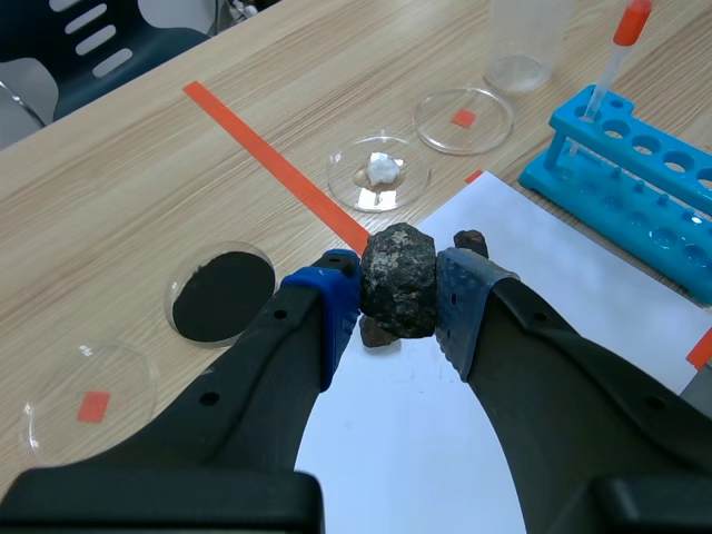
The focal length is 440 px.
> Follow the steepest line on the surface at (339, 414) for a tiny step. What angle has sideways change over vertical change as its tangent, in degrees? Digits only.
90
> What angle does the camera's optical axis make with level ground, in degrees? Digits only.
57
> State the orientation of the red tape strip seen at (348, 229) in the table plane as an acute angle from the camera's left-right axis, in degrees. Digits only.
50
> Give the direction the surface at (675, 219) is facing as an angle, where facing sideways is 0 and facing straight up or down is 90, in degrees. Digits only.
89
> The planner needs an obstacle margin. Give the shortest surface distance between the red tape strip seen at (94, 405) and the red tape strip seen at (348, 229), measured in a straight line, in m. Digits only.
0.21
